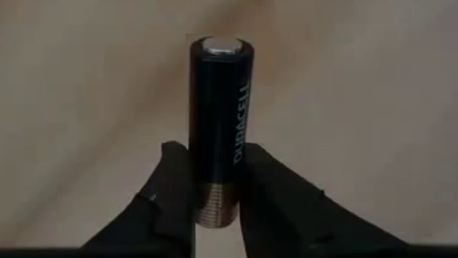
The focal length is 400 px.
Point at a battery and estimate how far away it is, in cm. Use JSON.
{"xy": [220, 56], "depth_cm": 8.3}
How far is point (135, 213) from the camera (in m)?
0.068
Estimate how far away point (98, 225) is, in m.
0.184
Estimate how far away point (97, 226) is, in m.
0.184
